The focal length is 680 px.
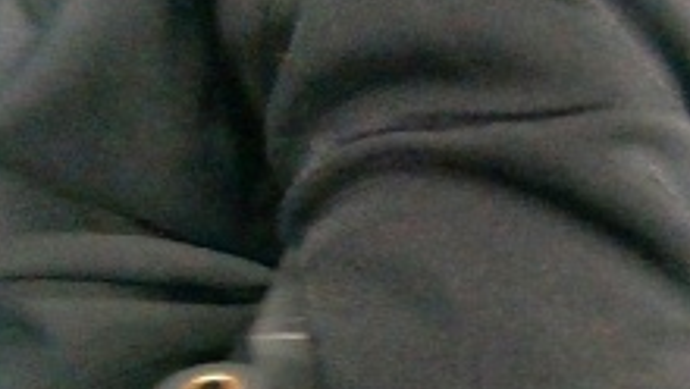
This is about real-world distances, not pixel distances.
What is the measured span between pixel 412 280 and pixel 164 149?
6.1cm

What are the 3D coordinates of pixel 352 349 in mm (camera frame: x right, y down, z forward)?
(1, 16, 71)

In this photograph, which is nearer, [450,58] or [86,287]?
[450,58]

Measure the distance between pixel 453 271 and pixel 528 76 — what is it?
0.024m

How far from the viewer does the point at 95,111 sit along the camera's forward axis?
113 mm

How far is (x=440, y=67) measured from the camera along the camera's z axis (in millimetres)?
80

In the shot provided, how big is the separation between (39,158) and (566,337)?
0.087 meters

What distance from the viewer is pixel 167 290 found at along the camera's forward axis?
0.111 m

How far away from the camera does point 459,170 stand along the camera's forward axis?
7.6cm

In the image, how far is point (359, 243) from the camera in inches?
2.99

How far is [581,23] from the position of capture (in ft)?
0.257

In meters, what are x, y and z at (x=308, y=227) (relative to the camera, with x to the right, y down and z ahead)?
(-0.004, 0.004, 0.083)

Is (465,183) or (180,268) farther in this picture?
(180,268)

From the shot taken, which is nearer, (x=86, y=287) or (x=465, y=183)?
(x=465, y=183)

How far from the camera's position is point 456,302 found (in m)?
0.070

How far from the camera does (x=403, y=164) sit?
0.078 m

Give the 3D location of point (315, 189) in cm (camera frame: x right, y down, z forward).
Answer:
(-0.3, 0.0, 8.2)

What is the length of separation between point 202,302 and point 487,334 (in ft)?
0.190

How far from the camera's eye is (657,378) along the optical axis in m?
0.065
